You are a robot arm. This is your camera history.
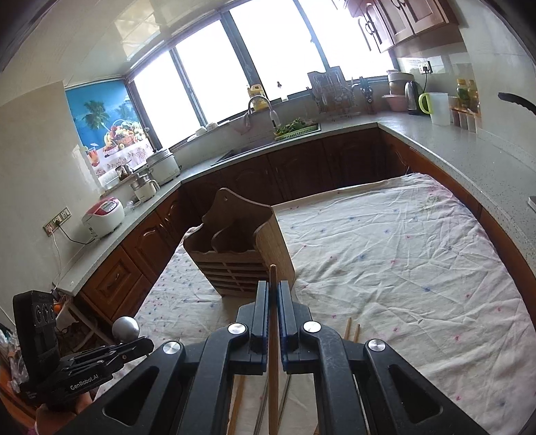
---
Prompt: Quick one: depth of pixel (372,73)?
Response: Around 137.0 centimetres.

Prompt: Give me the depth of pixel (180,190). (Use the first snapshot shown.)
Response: Around 149.3 centimetres.

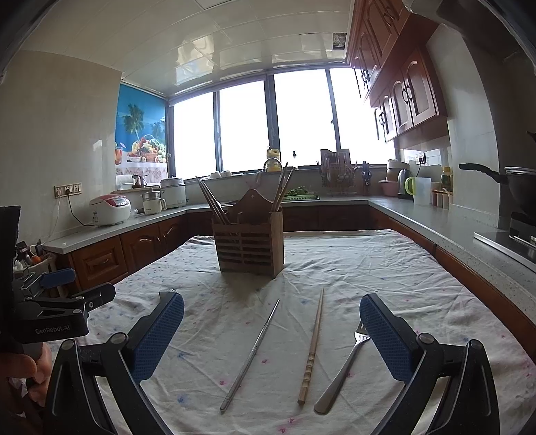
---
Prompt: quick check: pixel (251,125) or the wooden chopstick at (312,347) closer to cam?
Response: The wooden chopstick at (312,347).

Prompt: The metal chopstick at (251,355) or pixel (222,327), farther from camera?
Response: Pixel (222,327).

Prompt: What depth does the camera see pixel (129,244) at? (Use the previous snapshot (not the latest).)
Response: Around 101.0 centimetres.

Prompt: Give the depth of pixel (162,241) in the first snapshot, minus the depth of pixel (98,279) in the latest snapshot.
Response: 42.5 centimetres.

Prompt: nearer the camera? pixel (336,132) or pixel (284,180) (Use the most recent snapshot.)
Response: Pixel (284,180).

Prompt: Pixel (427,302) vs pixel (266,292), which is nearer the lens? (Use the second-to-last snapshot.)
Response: Pixel (266,292).

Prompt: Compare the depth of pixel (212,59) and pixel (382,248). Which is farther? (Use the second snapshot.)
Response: Pixel (212,59).

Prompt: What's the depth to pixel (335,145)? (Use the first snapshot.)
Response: Around 115.0 centimetres.

